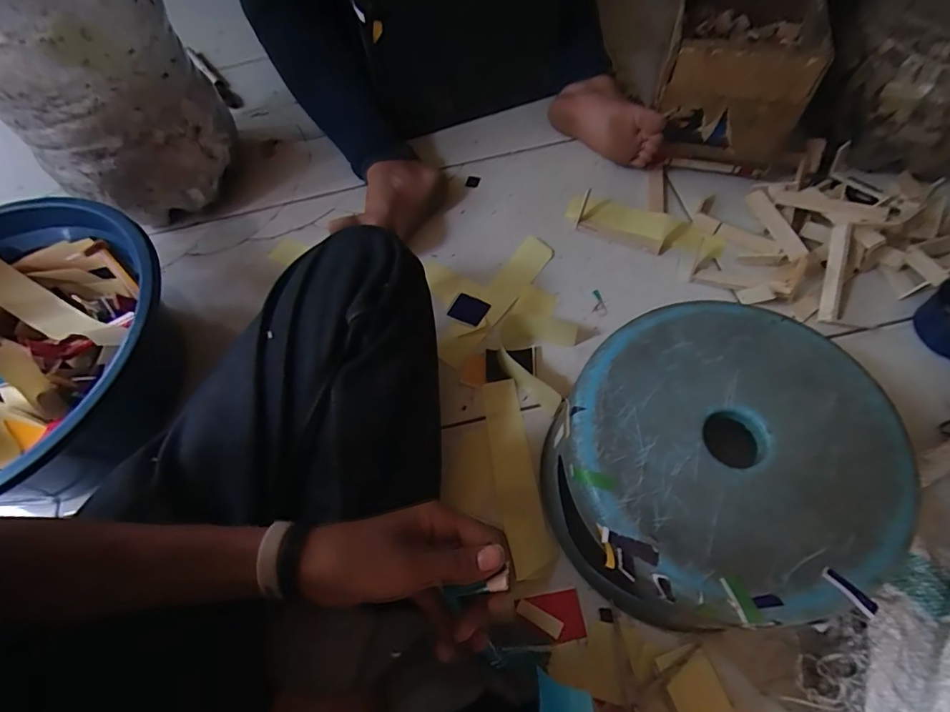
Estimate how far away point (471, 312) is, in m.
0.591
